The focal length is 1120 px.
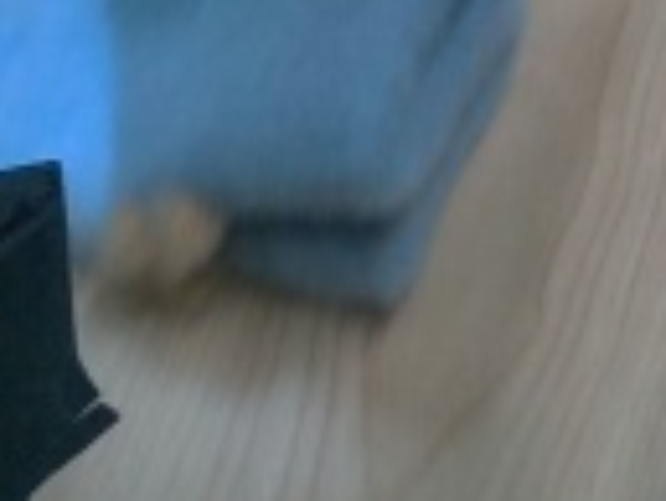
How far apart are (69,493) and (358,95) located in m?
0.065

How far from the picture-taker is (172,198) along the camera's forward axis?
15.7cm

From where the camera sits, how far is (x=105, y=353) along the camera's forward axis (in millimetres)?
164

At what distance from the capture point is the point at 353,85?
0.486 ft

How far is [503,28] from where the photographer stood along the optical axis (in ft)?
0.555

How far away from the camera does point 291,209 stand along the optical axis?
0.501ft

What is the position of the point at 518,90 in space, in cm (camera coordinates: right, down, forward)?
(3.1, -2.6, 18.1)

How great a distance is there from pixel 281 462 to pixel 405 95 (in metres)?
0.052

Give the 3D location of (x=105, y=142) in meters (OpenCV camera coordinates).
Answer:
(-0.032, -0.016, 0.162)

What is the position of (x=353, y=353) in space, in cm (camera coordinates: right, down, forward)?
(0.3, 1.4, 15.9)

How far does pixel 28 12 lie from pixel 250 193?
0.049 m

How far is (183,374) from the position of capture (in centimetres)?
16.1

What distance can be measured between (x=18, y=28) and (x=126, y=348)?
0.169 ft

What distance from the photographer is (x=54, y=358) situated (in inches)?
3.78

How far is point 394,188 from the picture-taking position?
15.1 cm

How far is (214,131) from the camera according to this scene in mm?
154

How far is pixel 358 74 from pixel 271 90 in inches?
0.48
